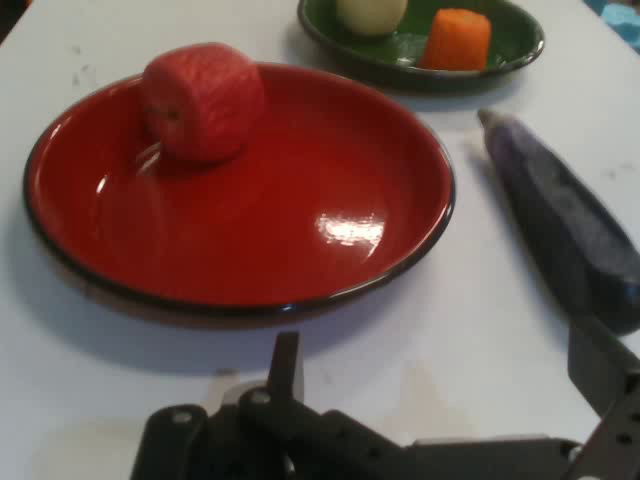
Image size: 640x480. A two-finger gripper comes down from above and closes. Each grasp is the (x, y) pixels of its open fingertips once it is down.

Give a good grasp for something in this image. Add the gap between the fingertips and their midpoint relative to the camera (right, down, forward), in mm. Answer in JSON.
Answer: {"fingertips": [[380, 216], [466, 249]], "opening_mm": 54, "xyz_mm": [60, -4, 360]}

